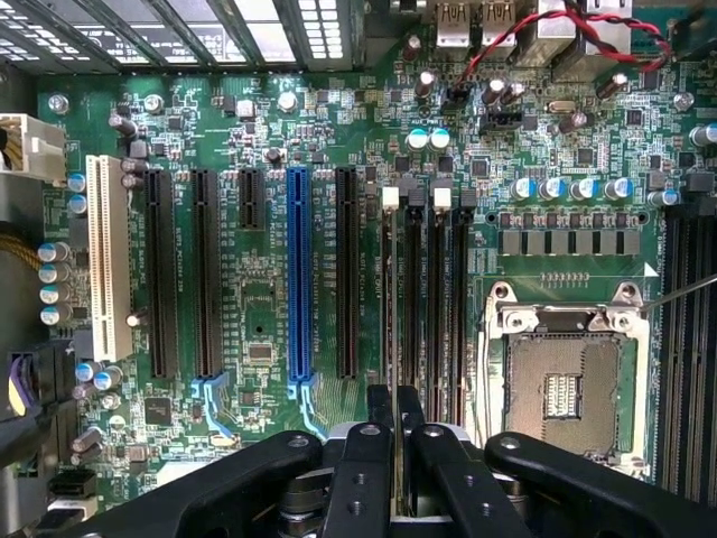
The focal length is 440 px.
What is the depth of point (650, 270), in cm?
19.3
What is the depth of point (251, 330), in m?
0.198
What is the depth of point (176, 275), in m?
0.195
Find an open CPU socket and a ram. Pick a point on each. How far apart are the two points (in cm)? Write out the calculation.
Open CPU socket: at (559, 380), depth ~ 19.5 cm
Ram: at (391, 291), depth ~ 18.9 cm
Gap in the image plane ~ 8.5 cm
Depth gap = 19.5 - 18.9 = 0.6 cm
Total distance = sqrt(gap in the image plane**2 + depth gap**2) = sqrt(8.5**2 + 0.6**2) = 8.5 cm
